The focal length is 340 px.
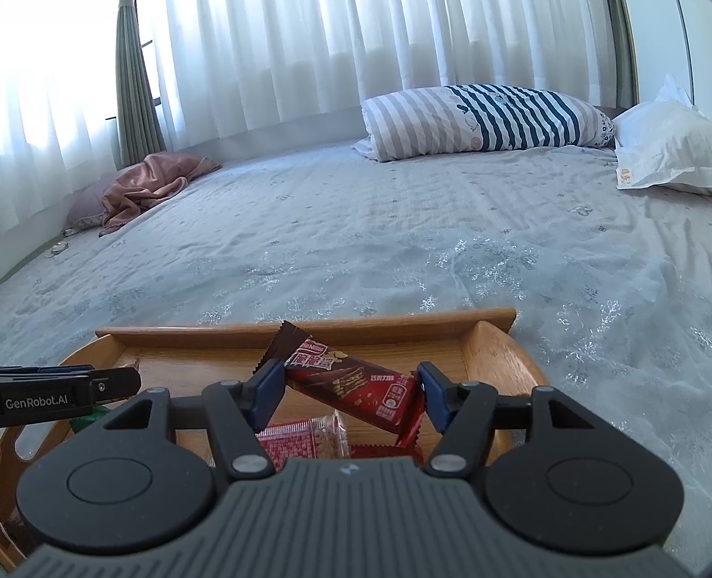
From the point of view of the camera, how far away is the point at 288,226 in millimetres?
517

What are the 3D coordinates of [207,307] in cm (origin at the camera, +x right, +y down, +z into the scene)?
(-15.4, 1.9, 32.9)

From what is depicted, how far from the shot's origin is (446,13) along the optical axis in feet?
3.381

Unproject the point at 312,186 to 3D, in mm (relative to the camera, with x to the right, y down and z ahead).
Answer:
(-100, -236, 753)

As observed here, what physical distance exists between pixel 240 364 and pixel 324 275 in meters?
0.139

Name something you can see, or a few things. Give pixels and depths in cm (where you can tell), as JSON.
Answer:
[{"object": "red chocolate wafer bar", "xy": [355, 386], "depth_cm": 13.6}, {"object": "tray", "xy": [309, 329]}]

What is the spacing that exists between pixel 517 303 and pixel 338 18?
4.737 feet

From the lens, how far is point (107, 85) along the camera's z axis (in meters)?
1.036

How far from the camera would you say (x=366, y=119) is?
3.242 ft

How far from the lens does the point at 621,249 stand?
0.322m

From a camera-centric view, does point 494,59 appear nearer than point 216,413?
No

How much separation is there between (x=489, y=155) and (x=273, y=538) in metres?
0.990

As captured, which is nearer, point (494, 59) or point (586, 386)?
point (586, 386)

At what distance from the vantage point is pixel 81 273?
525 millimetres

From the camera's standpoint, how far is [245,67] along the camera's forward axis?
122.3cm

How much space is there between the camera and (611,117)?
1.093 meters

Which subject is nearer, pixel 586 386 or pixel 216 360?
pixel 586 386

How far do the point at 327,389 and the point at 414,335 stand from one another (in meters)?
0.114
